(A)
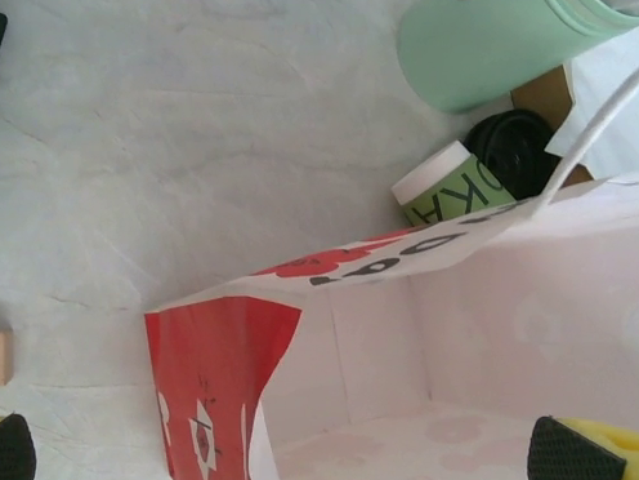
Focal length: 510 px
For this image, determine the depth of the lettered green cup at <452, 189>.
about 36.2 centimetres
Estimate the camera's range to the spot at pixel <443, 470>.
about 28.0 centimetres
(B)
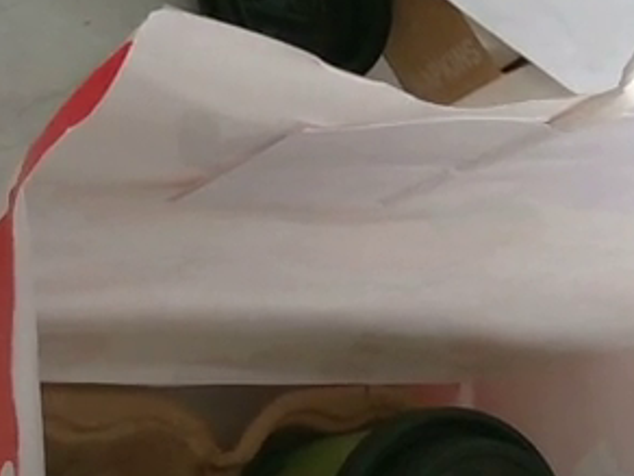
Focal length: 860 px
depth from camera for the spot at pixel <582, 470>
about 26.5 centimetres
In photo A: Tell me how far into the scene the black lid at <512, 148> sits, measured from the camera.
about 44.8 centimetres
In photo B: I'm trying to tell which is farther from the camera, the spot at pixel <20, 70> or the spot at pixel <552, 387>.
the spot at pixel <20, 70>
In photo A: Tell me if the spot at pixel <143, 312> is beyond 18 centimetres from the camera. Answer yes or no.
yes
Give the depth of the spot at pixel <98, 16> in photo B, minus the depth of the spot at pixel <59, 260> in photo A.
5.1 centimetres
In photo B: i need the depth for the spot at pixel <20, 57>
about 33.5 centimetres
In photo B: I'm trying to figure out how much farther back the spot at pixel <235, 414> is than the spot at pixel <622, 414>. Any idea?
about 7.7 centimetres
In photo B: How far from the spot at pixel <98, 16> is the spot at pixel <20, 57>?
about 3.9 centimetres
